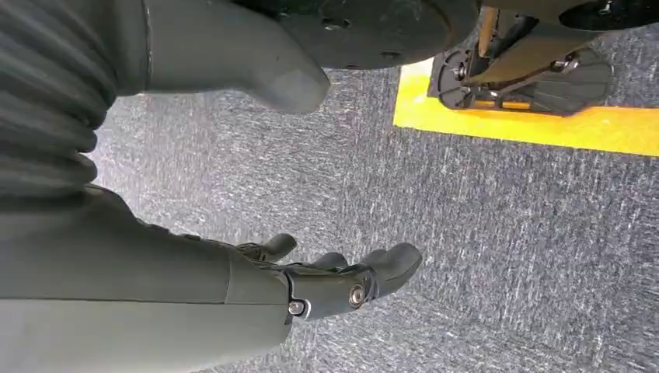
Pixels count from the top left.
Estimate how far from the lens the surface at (573, 226) is. [meters] Just the number.
Answer: 0.469
What depth does the camera see the surface at (523, 119) at (meters)? Just the number.
Answer: 0.501
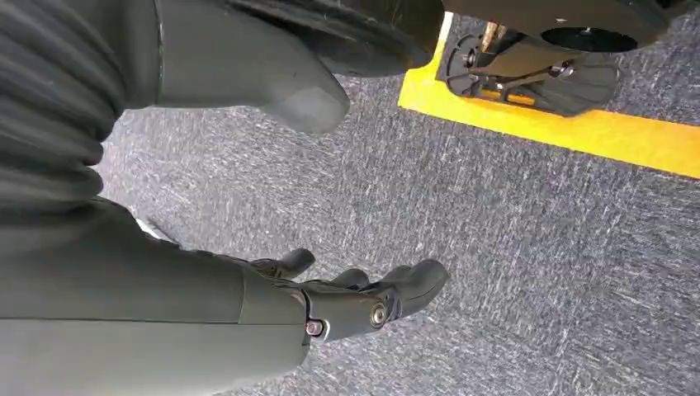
Estimate how far from the lens the surface at (160, 229) is. [meters] Just the number.
Answer: 1.132
What depth does the camera see the surface at (583, 294) at (meters)? Just the number.
Answer: 0.504
